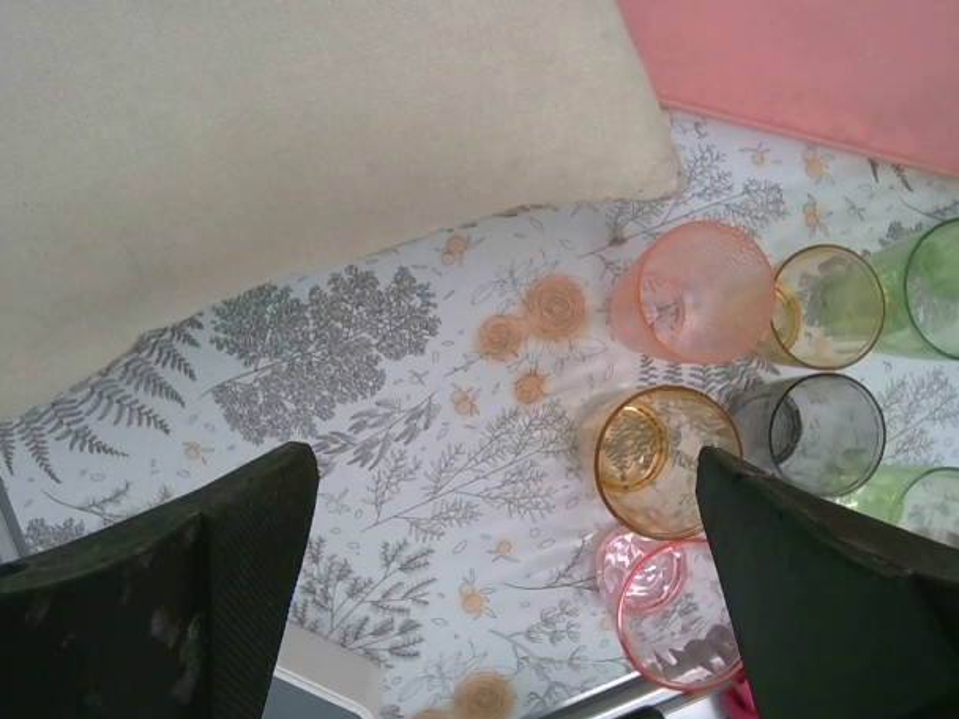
[INFO] camera range to the cream fabric pillow at (197, 150): 26.4 centimetres.
[INFO] the cream fabric pillow at (197, 150) lateral side: Left.
